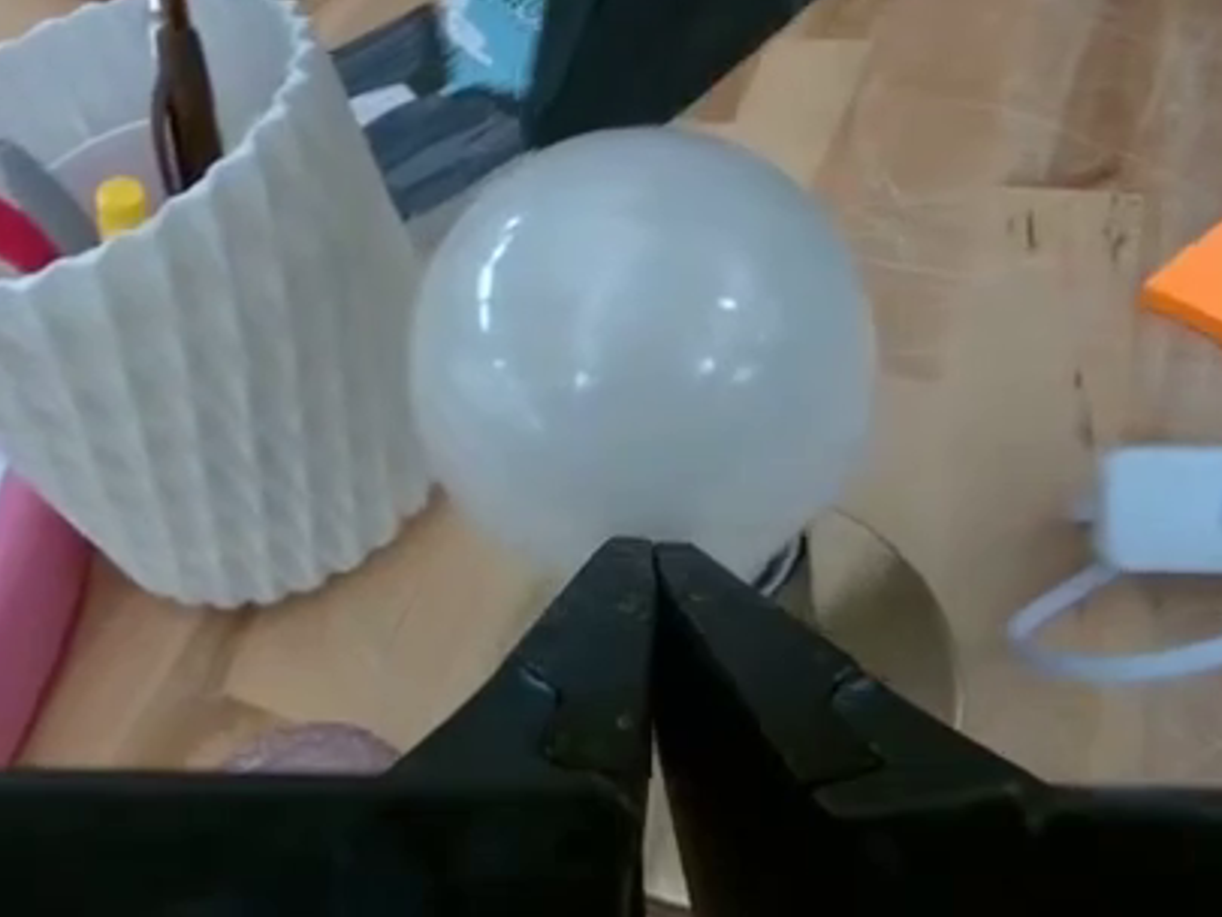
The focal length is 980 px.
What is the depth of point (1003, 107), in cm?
31.9
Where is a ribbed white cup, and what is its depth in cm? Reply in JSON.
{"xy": [128, 315], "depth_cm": 18.3}
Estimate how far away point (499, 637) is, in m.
0.242
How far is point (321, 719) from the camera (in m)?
0.239
